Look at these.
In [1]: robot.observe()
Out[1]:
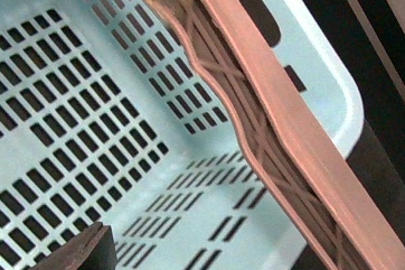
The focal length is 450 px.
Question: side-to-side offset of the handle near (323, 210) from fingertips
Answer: Right 11 mm.

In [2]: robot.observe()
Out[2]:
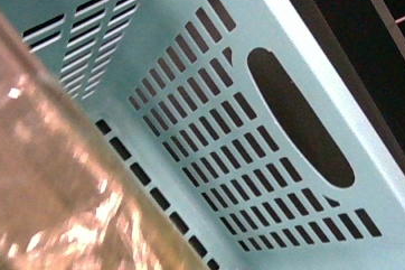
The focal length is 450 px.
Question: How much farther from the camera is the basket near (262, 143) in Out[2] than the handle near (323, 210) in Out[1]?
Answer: 191 mm.

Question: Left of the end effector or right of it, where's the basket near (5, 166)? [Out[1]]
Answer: Left.

